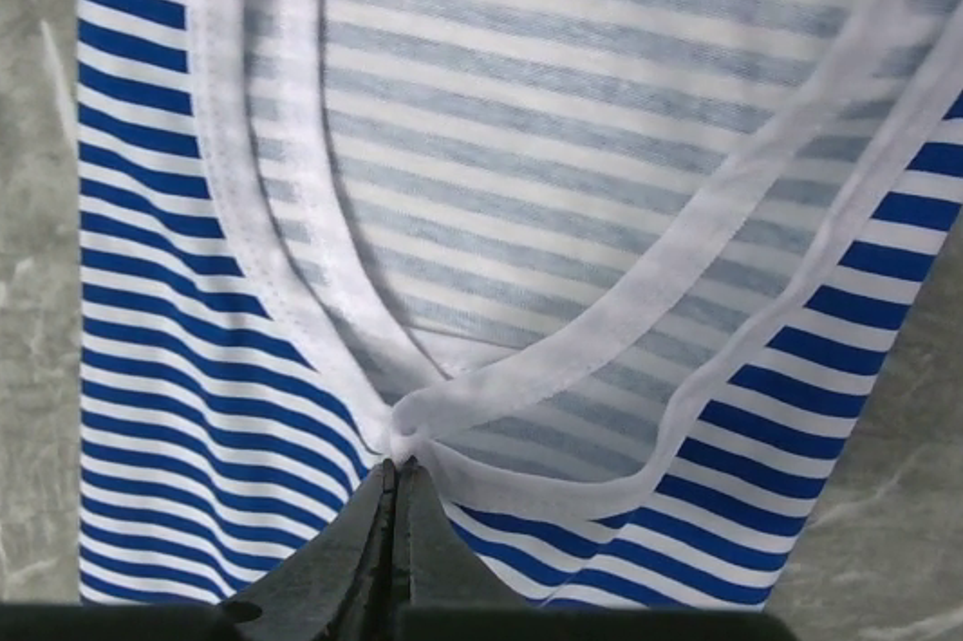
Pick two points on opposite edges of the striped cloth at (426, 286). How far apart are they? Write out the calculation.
Actual size: about 19.6 cm
Edges: (84, 286), (918, 286)
Apparent size = 918 - 84 = 834 px
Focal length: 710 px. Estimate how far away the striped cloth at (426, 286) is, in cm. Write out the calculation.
Depth = focal length * actual size / apparent size = 710 * 19.6 / 834 = 16.7 cm
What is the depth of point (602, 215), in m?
0.154
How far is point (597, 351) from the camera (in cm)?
16.1
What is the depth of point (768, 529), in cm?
16.1
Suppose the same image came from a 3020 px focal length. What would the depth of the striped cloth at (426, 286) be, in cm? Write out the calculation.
Depth = focal length * actual size / apparent size = 3020 * 19.6 / 834 = 71.0 cm
